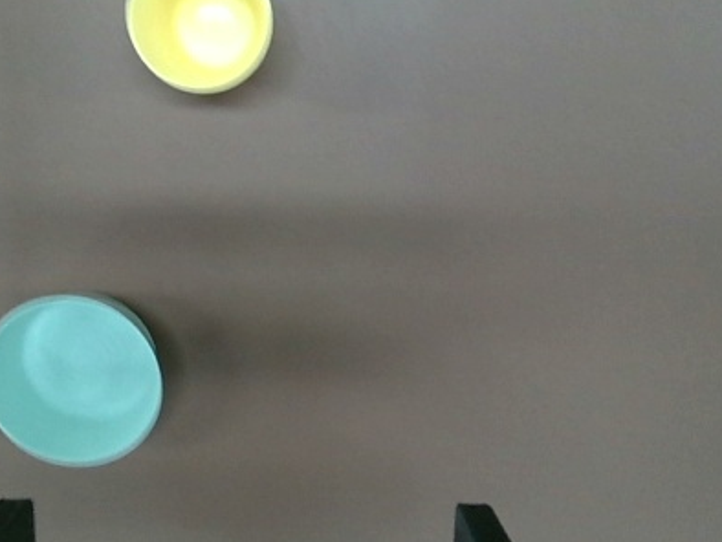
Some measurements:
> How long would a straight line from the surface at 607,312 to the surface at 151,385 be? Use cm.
About 33.7 centimetres.
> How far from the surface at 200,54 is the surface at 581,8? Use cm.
About 24.9 centimetres.
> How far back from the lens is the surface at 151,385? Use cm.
About 51.3 centimetres.
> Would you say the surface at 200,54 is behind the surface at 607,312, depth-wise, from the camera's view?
No.
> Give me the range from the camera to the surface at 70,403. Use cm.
About 51.4 centimetres.
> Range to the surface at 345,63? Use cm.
About 46.3 centimetres.
